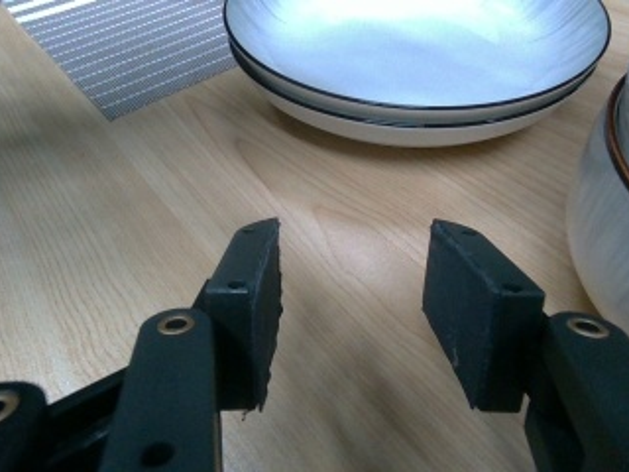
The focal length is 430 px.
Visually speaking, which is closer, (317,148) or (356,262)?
(356,262)

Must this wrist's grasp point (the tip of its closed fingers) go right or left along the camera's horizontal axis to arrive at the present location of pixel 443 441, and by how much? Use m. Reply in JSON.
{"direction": "right", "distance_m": 0.028}

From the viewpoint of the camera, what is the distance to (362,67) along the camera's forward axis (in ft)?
0.751

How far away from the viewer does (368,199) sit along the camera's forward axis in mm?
179

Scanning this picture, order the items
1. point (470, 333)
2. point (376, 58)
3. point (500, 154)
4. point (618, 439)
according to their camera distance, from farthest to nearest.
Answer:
point (376, 58) → point (500, 154) → point (470, 333) → point (618, 439)

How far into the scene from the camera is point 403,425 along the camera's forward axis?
0.401 ft

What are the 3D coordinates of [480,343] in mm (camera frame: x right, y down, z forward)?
(29, 19, 75)

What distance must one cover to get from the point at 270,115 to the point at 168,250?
0.093 meters

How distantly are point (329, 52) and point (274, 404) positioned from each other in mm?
187

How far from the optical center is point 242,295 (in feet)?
0.236

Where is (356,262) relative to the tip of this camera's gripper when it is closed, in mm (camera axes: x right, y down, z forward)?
(7, 3, 47)

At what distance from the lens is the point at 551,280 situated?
0.152 metres

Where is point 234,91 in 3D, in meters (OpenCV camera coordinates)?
(-0.044, -0.079, 0.233)

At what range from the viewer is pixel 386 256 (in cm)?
16.0

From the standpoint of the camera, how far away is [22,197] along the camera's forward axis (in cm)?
18.6

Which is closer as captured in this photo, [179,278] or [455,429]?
[455,429]

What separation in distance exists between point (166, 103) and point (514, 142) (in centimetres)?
17.7

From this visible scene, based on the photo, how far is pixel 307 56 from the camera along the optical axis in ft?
0.758

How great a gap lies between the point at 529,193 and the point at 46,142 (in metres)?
0.227

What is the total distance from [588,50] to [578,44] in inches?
0.55

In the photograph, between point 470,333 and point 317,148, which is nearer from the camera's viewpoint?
point 470,333

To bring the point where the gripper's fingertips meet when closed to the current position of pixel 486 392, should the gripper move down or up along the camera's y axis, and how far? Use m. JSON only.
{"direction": "down", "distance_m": 0.022}

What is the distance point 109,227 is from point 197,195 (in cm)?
3.8

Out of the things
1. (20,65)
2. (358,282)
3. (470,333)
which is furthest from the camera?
(20,65)

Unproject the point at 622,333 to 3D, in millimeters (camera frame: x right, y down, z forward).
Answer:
(47, 15, 66)

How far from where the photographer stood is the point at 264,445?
0.120 meters

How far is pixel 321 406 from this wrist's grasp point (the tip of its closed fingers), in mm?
47
